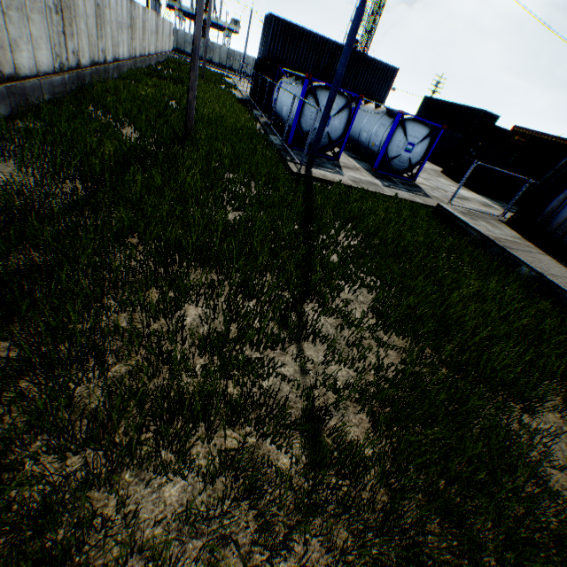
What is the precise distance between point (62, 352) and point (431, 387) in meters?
4.55

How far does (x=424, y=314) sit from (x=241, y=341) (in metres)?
3.58

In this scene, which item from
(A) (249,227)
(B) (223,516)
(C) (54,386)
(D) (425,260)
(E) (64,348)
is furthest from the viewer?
(D) (425,260)

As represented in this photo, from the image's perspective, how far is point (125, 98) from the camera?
1139 centimetres

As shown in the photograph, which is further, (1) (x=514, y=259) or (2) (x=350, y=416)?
(1) (x=514, y=259)

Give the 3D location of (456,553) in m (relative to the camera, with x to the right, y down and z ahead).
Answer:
(1.59, 2.47, 2.60)

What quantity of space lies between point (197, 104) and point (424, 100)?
40.7 metres

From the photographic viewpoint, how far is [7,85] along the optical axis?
7031 millimetres

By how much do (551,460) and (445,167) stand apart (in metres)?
25.8

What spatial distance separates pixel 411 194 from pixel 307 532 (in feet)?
47.5

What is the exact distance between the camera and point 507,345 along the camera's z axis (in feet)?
17.1

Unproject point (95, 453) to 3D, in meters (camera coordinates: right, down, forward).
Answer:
(-1.63, 1.47, 2.46)

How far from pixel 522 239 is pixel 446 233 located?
3336mm

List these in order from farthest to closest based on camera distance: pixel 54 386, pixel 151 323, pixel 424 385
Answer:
pixel 424 385, pixel 151 323, pixel 54 386

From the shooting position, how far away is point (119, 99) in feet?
37.7

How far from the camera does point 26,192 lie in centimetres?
489

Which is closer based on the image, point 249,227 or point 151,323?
point 151,323

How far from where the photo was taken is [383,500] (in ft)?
9.24

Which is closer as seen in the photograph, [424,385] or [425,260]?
[424,385]

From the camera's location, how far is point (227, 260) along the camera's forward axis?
4984mm

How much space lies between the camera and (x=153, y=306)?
3543mm

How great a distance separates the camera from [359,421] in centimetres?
344

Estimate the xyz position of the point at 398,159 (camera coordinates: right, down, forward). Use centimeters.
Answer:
(639, -689, 1580)
